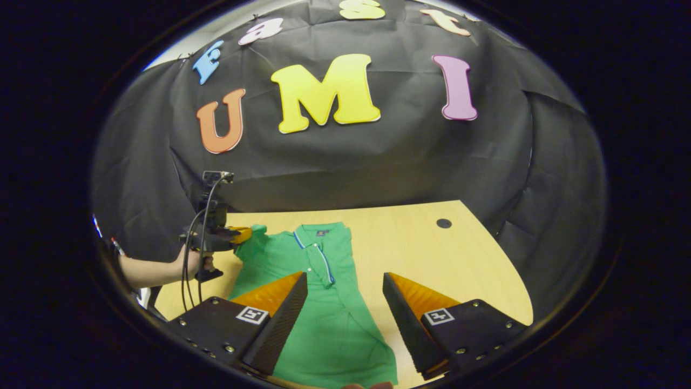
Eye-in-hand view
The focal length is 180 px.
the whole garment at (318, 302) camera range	0.32 m
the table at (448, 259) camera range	0.38 m
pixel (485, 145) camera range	0.47 m
